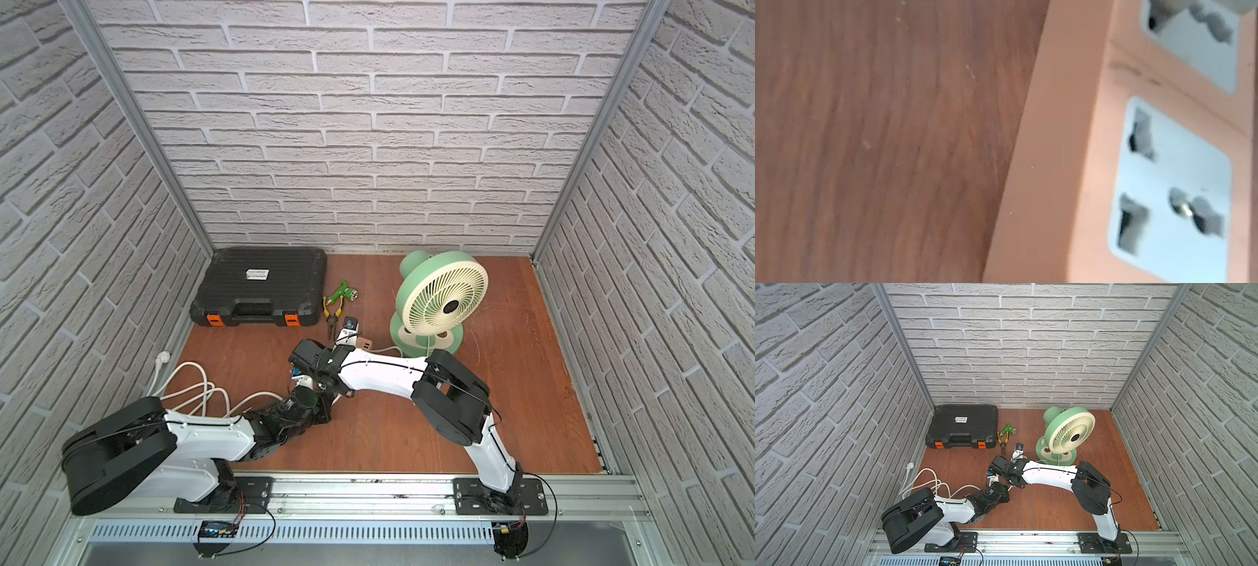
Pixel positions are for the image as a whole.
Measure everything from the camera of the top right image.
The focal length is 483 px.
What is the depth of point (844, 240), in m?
0.092
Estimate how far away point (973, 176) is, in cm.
10.9
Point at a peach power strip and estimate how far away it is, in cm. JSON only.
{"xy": [1091, 155], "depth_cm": 8.9}
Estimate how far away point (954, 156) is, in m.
0.107
